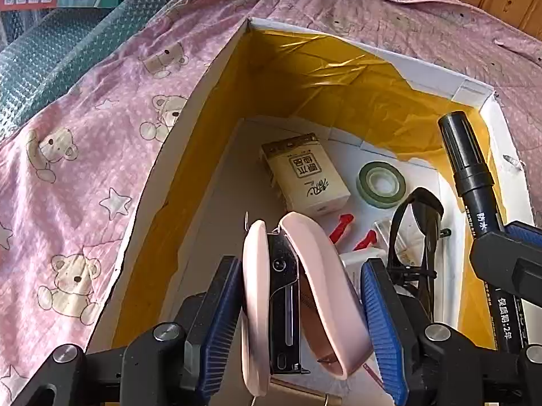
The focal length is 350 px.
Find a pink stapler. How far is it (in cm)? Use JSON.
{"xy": [293, 268], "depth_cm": 11.0}
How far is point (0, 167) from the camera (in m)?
0.236
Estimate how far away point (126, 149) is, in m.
0.304
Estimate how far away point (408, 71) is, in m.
0.277
